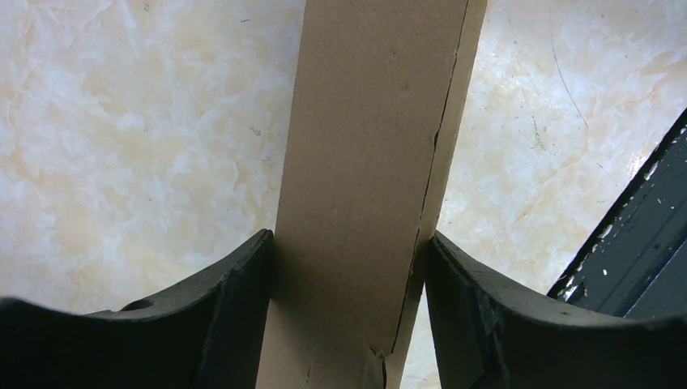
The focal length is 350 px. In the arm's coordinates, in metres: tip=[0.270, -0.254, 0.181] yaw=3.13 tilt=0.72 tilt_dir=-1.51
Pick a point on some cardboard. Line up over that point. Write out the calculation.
Cardboard: at (387, 57)
Spot straight below the gripper: (349, 239)
Offset right in the image ≈ 0.013 m
Offset up in the image ≈ 0.064 m
Image right, in the arm's axes = (cos(yaw), sin(yaw)) = (cos(3.13), sin(3.13)) = (-1.000, 0.012)
Image up, in the arm's axes = (-sin(yaw), cos(yaw)) = (-0.012, -1.000)
Move = offset right · image right + offset up · image up = 0.013 · (-1.000, 0.012) + 0.064 · (-0.012, -1.000) = (-0.014, -0.064) m
New position = tip + move = (0.270, -0.254) + (-0.014, -0.064) = (0.256, -0.318) m
Distance to move = √((-0.014)² + (-0.064)²) = 0.066 m
Already lined up (within 0.02 m)? 0.066 ≥ 0.02, so no
